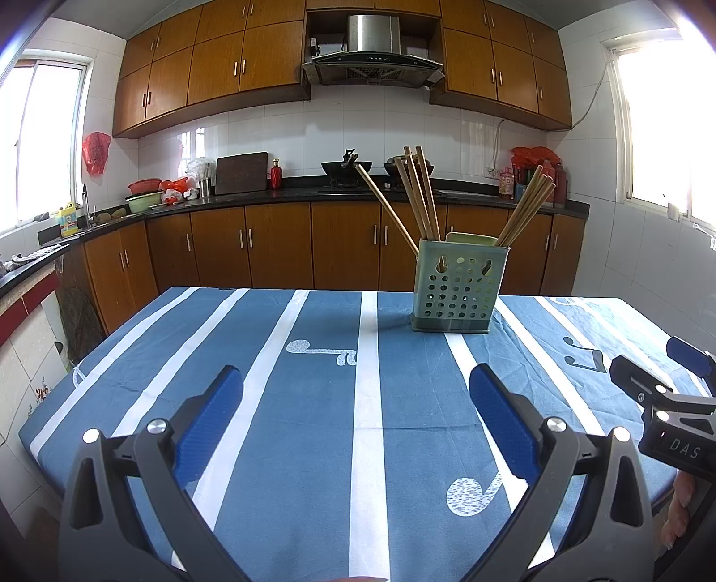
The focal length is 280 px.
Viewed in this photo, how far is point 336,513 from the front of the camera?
15.9 cm

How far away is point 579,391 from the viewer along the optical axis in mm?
255

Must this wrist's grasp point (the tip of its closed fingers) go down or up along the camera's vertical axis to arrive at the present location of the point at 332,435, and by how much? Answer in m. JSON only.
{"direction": "down", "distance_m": 0.099}

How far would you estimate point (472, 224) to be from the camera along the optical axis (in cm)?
145.5

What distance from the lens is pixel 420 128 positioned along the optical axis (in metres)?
1.720

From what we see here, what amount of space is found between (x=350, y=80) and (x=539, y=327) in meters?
1.905

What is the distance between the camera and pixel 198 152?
1712 mm

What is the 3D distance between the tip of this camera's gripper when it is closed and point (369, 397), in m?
0.172

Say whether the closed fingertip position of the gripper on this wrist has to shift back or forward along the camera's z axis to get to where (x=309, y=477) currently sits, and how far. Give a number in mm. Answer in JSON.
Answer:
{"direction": "forward", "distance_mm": 58}

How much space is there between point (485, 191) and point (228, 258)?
1909mm

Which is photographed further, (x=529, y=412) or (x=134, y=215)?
(x=134, y=215)

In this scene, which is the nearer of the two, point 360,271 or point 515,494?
point 515,494

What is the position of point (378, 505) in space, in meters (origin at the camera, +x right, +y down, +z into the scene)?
(0.016, 0.165, 0.166)

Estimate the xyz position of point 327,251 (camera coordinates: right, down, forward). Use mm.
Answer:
(-163, -226, 1498)

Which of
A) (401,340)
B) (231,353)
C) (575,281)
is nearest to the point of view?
(231,353)

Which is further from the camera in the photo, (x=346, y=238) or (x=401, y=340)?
(x=346, y=238)

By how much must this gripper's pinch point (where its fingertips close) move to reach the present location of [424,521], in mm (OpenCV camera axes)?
(51, 138, 19)

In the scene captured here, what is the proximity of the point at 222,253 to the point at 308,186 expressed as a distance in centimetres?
77.6

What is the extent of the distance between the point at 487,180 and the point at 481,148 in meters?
0.257

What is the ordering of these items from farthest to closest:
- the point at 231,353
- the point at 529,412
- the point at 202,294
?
the point at 202,294, the point at 231,353, the point at 529,412

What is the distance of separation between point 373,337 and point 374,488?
233 millimetres

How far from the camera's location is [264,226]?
4.674 ft

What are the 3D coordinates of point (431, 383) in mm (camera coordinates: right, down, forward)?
(86, 106, 302)

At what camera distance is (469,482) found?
0.178 m

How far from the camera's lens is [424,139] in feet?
5.746

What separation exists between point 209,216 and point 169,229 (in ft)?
1.053

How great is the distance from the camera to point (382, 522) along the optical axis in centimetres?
15.1
